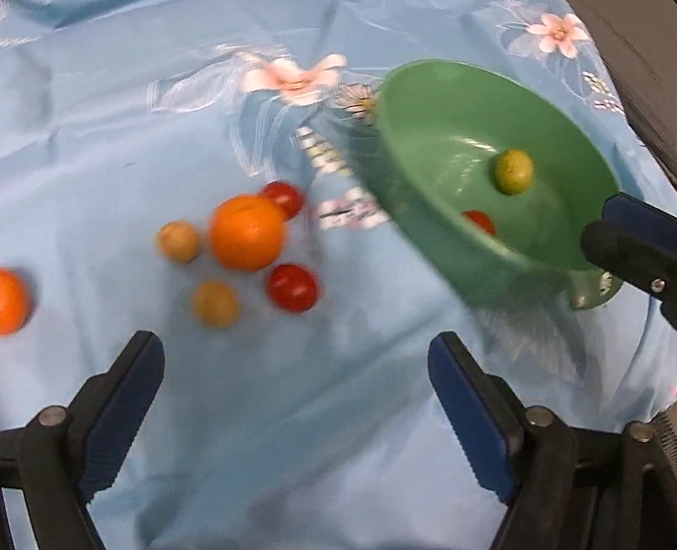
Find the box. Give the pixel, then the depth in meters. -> I can't find the box in this picture.
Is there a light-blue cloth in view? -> yes
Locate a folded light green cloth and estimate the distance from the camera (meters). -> I can't see the folded light green cloth here.
